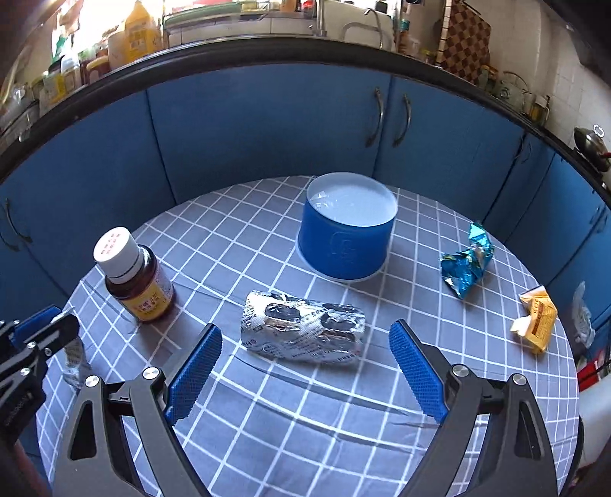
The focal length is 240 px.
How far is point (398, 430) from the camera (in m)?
0.112
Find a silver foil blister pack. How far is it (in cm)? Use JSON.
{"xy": [283, 327], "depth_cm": 13.6}
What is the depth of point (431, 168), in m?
0.481
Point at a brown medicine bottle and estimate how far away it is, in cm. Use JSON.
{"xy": [136, 280], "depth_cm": 12.1}
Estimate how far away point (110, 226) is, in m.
0.297
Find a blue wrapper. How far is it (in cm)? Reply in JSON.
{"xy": [463, 268], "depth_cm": 16.7}
